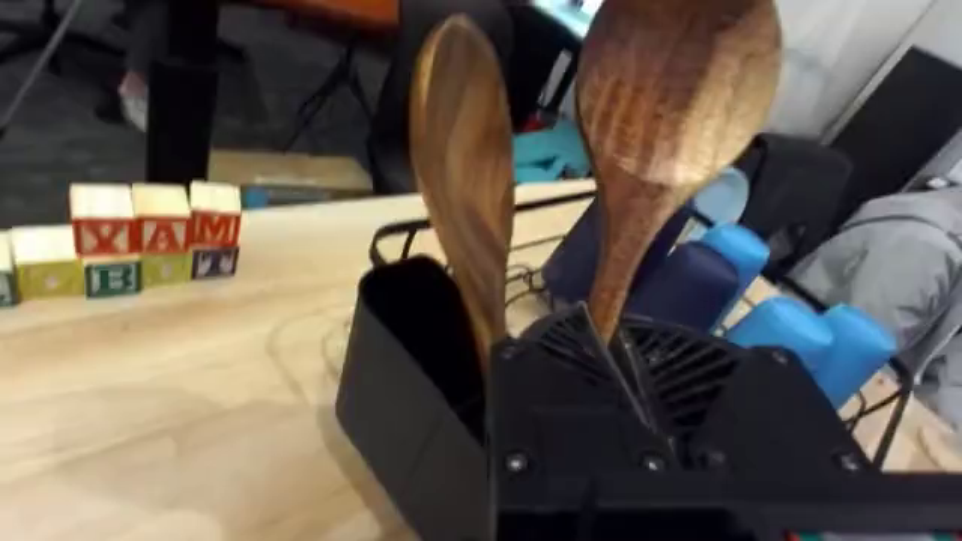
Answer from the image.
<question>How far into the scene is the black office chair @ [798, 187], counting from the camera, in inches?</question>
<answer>56.6 in</answer>
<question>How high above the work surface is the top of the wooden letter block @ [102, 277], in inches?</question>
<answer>1.1 in</answer>
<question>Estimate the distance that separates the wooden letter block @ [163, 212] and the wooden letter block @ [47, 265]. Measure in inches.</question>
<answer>2.6 in</answer>
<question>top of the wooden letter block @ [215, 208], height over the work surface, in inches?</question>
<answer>2.4 in</answer>
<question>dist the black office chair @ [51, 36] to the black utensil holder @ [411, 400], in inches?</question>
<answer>100.0 in</answer>
